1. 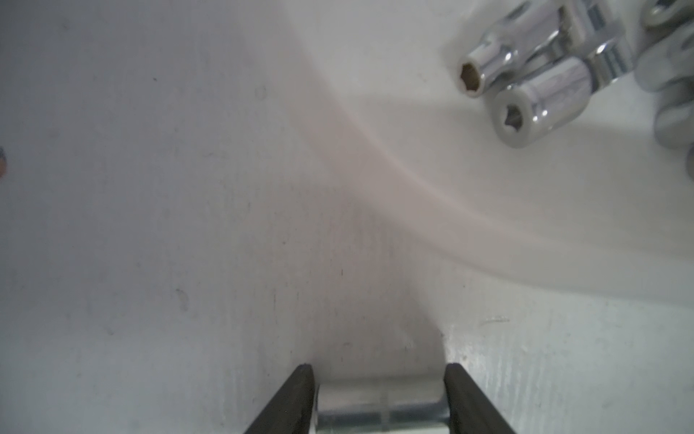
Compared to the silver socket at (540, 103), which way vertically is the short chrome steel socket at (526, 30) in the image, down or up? up
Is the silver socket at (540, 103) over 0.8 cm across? yes
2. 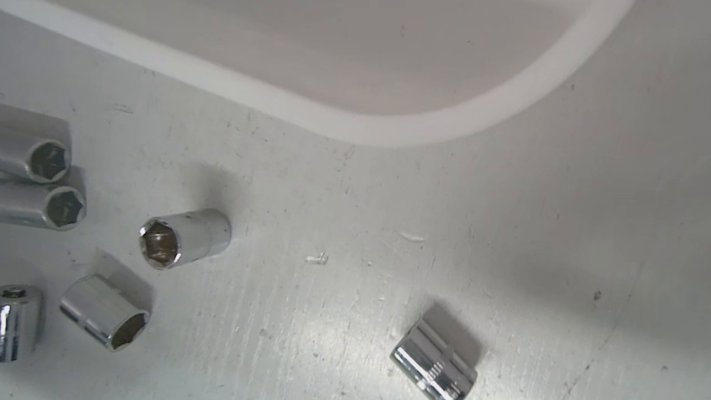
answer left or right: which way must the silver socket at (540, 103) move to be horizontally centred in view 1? left
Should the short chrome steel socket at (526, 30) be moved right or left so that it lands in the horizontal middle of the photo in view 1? left
